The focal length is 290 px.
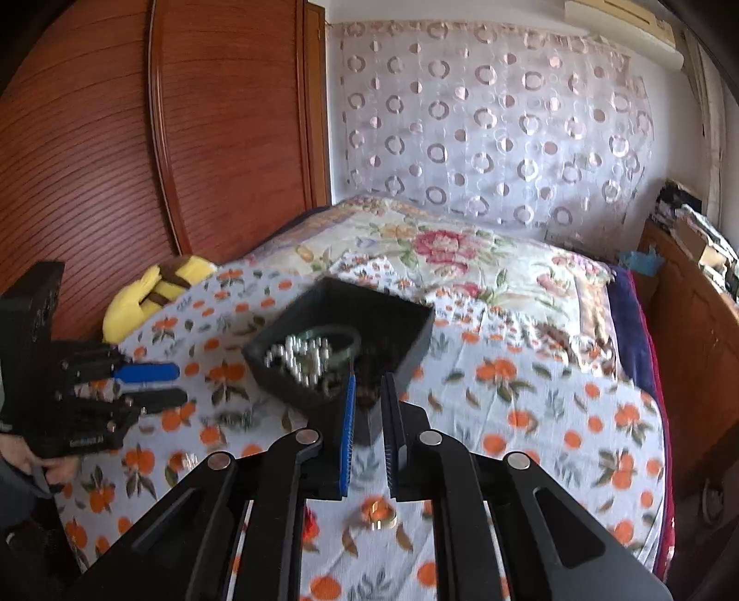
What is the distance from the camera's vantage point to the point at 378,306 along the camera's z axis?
28.2 cm

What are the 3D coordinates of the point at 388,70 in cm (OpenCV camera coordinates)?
(14.2, -170.2, 147.5)

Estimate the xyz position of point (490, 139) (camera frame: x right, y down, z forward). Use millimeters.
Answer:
(804, -1134, 1499)

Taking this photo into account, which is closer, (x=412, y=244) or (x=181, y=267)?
(x=181, y=267)

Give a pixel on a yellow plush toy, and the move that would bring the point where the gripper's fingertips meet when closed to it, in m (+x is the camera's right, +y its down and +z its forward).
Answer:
(156, 287), offset (-0.491, -0.093, 0.398)

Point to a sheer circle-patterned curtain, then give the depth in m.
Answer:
(499, 134), 1.449 m

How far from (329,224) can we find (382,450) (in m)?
1.049

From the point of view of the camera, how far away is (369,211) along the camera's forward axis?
128.3 cm

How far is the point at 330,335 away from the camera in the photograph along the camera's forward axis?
29.9 centimetres

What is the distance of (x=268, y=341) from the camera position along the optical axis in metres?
0.247

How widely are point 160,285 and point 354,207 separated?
3.219ft

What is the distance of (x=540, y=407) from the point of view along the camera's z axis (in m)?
0.224

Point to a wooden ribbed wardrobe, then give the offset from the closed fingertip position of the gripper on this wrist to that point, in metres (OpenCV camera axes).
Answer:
(153,138), offset (-0.640, -0.552, 0.413)

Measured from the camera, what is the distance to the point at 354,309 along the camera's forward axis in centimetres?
29.8

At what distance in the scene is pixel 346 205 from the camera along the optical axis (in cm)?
132.3

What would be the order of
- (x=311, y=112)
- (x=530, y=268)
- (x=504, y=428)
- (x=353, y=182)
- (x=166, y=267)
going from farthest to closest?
1. (x=353, y=182)
2. (x=311, y=112)
3. (x=530, y=268)
4. (x=166, y=267)
5. (x=504, y=428)

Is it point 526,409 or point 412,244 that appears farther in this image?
point 412,244

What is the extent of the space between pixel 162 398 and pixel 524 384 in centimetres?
31.9

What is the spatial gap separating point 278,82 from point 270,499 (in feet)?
4.325

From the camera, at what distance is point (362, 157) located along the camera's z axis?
1.996m

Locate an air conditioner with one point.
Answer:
[619, 18]
